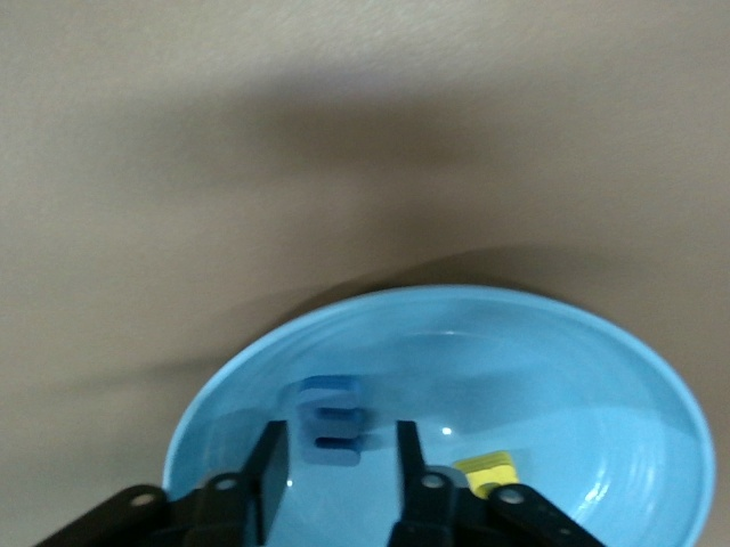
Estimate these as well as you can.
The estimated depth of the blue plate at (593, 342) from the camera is 14.4 cm.
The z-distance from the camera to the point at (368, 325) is 14.8 cm.
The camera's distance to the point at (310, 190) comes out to 13.9 cm.
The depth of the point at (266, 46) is 12.3 cm.
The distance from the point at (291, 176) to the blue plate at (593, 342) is 11.1 cm.
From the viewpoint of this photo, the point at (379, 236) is 14.5 cm away.
